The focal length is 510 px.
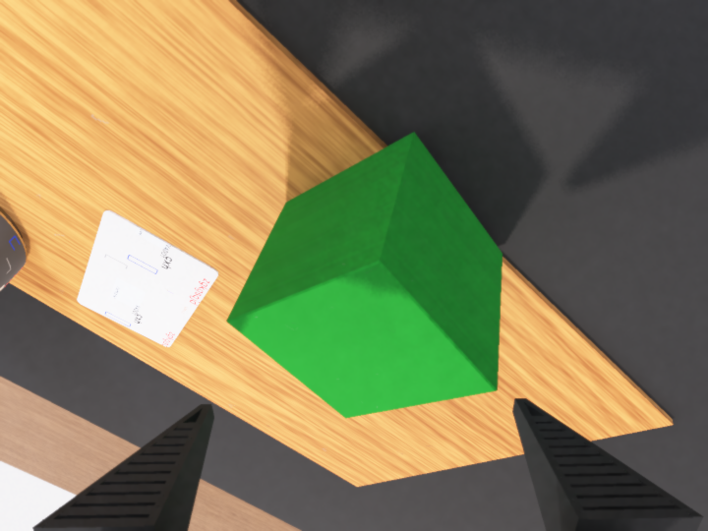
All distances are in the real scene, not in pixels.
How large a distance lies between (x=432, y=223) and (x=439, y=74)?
43 mm

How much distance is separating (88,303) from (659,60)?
0.891 ft

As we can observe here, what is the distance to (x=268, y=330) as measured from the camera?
14.9 cm

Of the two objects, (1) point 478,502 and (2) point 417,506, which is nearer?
(1) point 478,502

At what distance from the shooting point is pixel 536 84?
142 mm

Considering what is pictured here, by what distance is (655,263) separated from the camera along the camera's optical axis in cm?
17.6

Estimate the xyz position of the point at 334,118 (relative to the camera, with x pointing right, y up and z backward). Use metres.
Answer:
(-0.006, 0.046, -0.160)

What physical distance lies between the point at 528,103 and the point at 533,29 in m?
0.021

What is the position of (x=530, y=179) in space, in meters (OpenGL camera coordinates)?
(0.056, 0.027, -0.164)

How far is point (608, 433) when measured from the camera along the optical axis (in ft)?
0.824

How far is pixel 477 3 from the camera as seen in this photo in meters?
0.131

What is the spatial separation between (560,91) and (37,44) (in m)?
0.163

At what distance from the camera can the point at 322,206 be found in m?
0.164

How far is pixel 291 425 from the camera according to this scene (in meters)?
0.325

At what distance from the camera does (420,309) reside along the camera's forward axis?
12.7cm

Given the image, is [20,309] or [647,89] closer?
[647,89]

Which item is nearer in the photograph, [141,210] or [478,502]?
[141,210]

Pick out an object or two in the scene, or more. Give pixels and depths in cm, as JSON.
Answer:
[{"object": "card", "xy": [143, 280], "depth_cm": 24.6}, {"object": "cube", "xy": [379, 288], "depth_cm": 12.5}]
